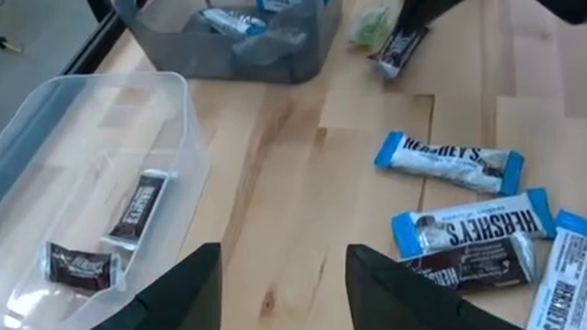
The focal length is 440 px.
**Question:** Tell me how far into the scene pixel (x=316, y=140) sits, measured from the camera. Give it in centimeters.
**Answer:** 35.5

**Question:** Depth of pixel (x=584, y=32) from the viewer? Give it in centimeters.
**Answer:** 38.1

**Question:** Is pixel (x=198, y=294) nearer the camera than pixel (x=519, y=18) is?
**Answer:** Yes.

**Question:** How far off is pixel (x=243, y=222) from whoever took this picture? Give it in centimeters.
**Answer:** 31.6

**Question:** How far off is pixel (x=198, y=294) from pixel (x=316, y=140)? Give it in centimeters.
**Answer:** 28.6

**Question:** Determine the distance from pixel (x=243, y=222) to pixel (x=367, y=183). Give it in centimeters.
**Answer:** 9.4

